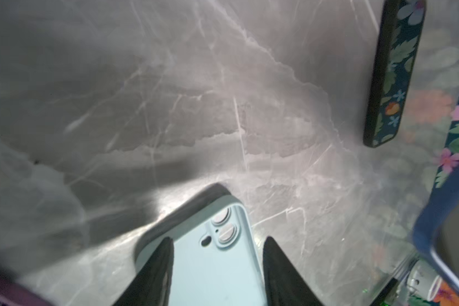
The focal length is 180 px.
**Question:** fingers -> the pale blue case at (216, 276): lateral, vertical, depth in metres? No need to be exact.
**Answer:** About 0.00 meters left, 0.07 meters down and 0.02 meters forward.

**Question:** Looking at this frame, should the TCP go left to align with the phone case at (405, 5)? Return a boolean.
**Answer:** False

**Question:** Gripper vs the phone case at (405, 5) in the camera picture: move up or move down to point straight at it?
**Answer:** Needs to go up.

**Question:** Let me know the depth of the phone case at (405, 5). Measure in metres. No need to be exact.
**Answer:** That's 0.18 meters.

